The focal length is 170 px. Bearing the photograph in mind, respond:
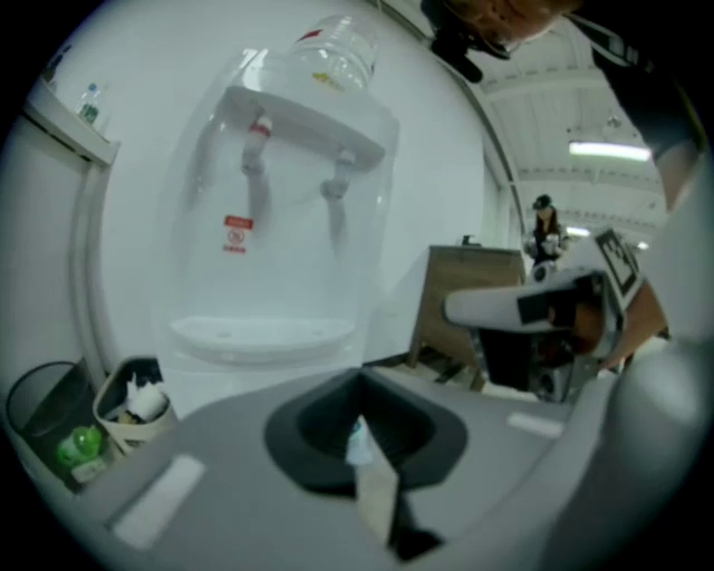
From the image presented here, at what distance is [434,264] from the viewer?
87.0 cm

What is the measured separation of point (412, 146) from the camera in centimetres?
70.1

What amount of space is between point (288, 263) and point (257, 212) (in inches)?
3.07

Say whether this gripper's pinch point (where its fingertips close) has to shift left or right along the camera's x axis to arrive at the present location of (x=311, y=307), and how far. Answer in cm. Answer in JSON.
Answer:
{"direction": "left", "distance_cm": 7.6}

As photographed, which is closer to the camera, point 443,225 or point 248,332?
point 248,332

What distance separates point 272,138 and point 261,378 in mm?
323

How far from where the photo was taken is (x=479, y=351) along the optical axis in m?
0.13

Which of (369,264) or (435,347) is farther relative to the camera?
(435,347)

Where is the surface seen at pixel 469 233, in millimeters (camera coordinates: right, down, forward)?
(898, -415, 1188)

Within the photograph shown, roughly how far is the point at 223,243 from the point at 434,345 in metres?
0.96

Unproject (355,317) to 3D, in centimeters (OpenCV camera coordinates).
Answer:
(-0.4, 5.1, 26.0)

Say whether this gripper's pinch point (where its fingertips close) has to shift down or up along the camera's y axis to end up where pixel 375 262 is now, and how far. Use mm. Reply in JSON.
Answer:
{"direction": "up", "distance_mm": 89}

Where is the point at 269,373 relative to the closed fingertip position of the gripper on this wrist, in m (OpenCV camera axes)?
(-0.125, 0.064, 0.083)

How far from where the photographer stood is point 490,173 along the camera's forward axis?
1822 mm

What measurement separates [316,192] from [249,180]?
92 millimetres

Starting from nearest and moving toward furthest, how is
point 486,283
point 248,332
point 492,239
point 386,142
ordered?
point 248,332 → point 386,142 → point 486,283 → point 492,239

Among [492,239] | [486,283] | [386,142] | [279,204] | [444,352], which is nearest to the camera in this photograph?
[279,204]

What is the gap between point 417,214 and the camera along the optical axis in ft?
2.62

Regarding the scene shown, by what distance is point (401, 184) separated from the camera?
2.295 feet

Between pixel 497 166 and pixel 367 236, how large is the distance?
3168 millimetres

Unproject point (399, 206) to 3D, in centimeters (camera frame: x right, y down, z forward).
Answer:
(19.2, -35.8, 71.9)

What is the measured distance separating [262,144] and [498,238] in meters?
3.17

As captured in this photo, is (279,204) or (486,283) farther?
(486,283)

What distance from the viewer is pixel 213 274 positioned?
0.548ft

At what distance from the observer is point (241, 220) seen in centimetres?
17.6

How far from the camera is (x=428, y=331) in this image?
875 mm

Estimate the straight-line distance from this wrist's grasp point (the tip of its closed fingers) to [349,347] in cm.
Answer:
16.4
